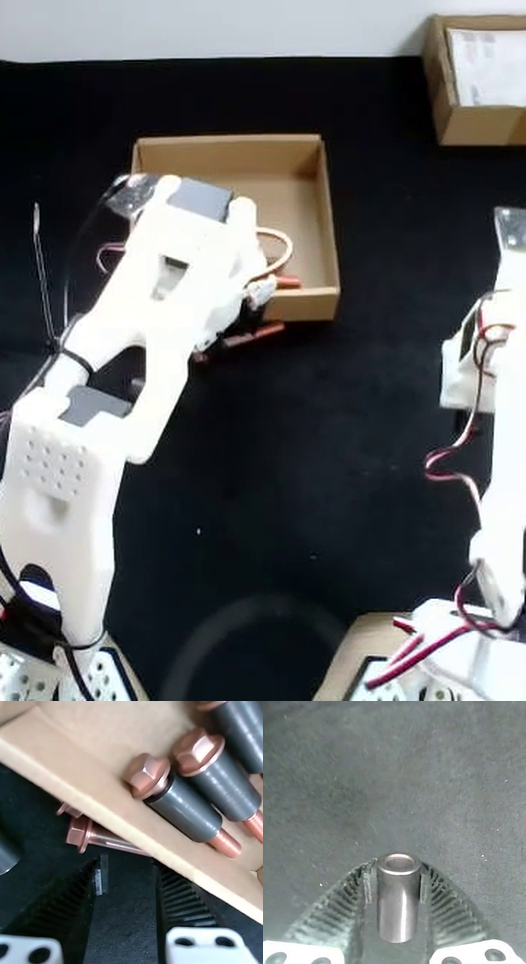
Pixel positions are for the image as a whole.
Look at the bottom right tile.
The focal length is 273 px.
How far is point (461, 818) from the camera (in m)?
0.176
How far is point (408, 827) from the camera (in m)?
0.178
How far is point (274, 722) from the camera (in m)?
0.161
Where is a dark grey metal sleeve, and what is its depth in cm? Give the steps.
Location: (398, 909)
Edge pixels: (395, 942), (400, 854)
Apparent size = √((400 - 395)² + (942 - 854)²) = 88 px
Physical size ≈ 4.1 cm
Depth = focal length × physical size / apparent size = 273 × 4.1 / 88 = 12.7 cm
